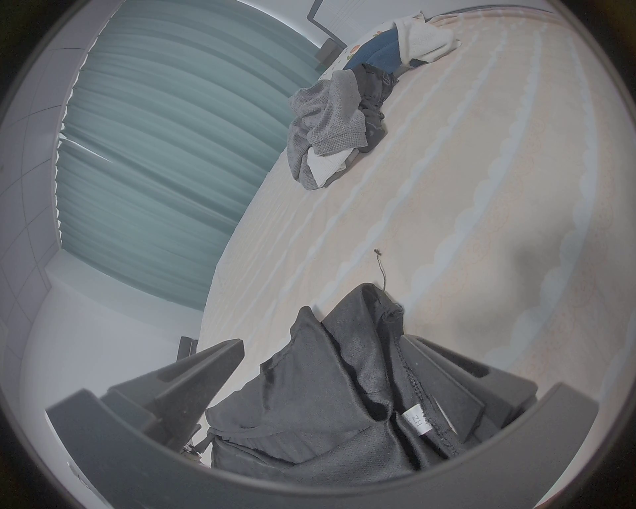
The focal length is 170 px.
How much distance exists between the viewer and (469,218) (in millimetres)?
105

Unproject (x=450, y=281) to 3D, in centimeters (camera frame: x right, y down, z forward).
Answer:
(9.6, 1.9, 10.4)

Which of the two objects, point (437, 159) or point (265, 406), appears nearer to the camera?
point (437, 159)

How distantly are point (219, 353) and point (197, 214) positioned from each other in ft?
5.921

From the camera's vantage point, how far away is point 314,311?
0.207 m

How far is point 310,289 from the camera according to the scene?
0.232 meters

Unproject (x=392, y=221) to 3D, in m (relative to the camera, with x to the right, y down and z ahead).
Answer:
(0.077, -0.034, 0.166)

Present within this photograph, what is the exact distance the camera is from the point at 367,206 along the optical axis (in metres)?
0.204

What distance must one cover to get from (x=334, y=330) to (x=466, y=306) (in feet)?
0.388

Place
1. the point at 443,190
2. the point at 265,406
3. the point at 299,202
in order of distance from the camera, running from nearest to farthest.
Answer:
the point at 443,190 → the point at 265,406 → the point at 299,202

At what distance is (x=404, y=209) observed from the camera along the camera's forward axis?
0.158 meters

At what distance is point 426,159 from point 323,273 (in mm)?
183

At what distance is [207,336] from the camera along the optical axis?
2.331 ft

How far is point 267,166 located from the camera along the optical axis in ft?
4.415

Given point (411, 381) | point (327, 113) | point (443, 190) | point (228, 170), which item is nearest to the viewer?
point (411, 381)

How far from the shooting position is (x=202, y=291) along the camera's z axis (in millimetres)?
2020

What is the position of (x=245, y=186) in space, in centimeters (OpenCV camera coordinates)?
(-64.3, -60.7, 140.2)

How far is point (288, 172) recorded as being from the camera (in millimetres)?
618

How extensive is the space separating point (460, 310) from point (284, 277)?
0.260m

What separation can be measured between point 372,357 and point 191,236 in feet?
6.476

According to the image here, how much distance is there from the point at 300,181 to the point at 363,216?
24.1 centimetres

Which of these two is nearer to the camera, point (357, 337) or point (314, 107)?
point (357, 337)

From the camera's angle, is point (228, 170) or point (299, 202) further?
point (228, 170)
